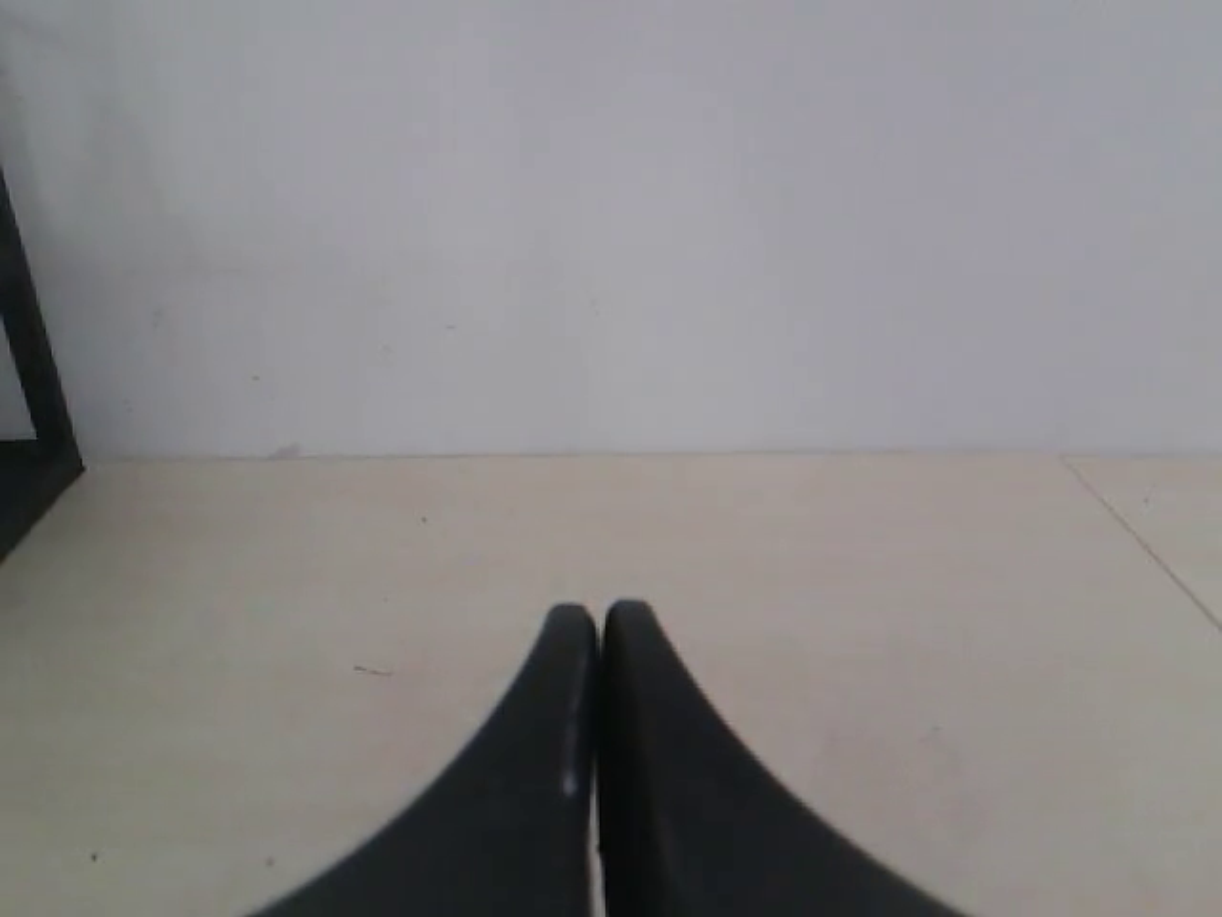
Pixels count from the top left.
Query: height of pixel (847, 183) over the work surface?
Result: about 0.207 meters
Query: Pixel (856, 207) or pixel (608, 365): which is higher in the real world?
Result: pixel (856, 207)
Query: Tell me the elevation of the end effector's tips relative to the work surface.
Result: about 0.263 meters
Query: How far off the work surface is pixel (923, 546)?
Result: about 0.000 meters
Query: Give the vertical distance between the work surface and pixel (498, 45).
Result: about 0.295 meters
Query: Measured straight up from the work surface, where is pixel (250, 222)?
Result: about 0.185 meters
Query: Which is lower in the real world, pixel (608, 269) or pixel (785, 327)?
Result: pixel (785, 327)
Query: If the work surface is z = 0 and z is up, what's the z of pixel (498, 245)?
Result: about 0.168 meters
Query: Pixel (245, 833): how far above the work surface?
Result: about 0.000 meters
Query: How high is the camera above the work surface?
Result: about 0.344 meters
